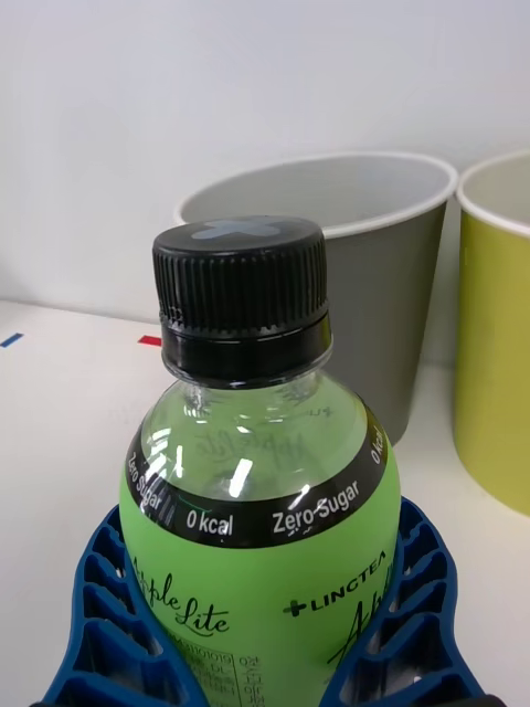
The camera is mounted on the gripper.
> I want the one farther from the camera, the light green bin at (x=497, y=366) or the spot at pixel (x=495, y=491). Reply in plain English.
Seen from the camera, of the light green bin at (x=497, y=366) and the spot at pixel (x=495, y=491) the further one is the spot at pixel (x=495, y=491).
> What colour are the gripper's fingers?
Dark blue
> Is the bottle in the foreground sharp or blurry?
Fairly sharp
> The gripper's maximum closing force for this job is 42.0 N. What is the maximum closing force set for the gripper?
42.0 N
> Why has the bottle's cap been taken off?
The cap hasn't been taken off; it is still on the bottle.
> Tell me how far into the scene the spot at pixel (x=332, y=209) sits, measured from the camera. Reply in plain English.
The spot at pixel (x=332, y=209) is at a depth of 406mm.
